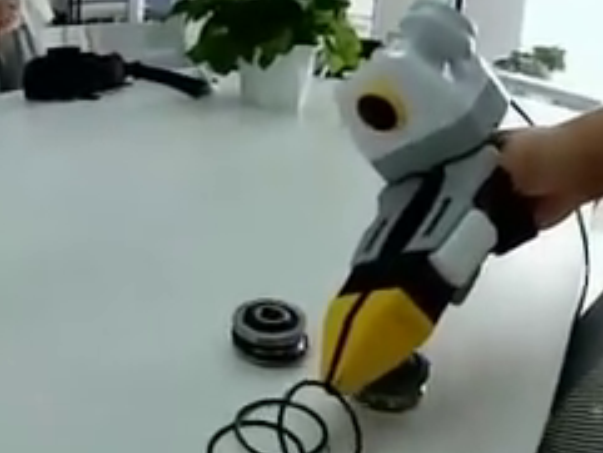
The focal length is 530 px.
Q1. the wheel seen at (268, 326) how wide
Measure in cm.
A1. 4.1 cm

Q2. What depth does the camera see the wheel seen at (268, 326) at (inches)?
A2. 11.4 in

